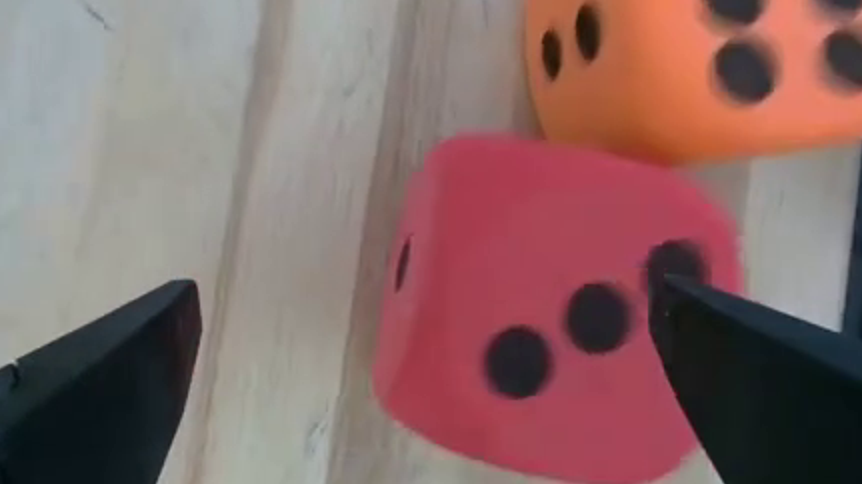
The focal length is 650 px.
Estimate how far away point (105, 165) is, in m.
0.220
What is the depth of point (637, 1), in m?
0.163
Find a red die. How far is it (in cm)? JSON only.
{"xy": [551, 311], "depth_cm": 15.3}
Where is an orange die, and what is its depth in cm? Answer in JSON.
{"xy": [721, 3], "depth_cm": 16.2}
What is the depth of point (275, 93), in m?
0.228
